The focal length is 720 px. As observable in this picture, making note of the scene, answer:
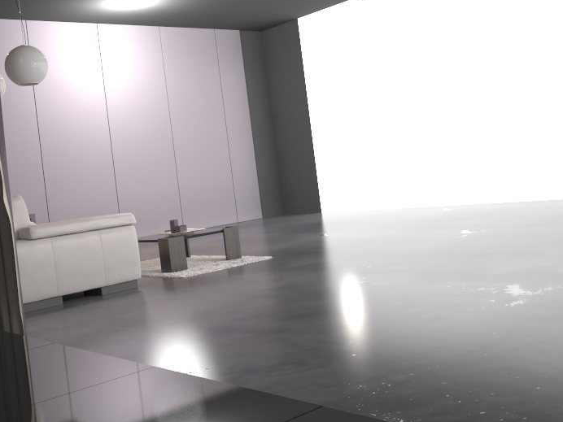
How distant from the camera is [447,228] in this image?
6.55 metres

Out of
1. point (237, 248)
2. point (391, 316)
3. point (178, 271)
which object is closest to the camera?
point (391, 316)

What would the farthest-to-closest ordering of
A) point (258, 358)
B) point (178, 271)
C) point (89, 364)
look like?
point (178, 271) → point (258, 358) → point (89, 364)

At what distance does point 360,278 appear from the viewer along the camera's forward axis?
14.3 ft

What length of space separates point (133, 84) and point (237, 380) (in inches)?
315

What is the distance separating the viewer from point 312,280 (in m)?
4.48

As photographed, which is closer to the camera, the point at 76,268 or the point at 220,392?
the point at 220,392

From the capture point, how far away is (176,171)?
10.4 metres

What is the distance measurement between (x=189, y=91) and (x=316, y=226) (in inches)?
130

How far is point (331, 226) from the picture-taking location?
8.31 meters

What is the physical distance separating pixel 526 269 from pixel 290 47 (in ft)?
25.5

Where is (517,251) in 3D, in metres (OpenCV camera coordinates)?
(1.51, 0.26, 4.67)

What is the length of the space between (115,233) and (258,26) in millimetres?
6902

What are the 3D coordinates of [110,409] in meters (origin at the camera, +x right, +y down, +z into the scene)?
(-0.31, 0.36, 1.32)

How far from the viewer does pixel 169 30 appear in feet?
34.0

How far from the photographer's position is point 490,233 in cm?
579

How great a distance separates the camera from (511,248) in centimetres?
486

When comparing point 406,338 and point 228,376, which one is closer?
point 228,376

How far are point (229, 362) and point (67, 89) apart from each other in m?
7.34

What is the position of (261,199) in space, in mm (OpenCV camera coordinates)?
(-317, -184, 11416)

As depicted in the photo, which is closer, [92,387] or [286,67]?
[92,387]

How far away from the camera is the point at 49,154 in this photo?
907cm

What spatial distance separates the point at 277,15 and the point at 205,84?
4.88 ft
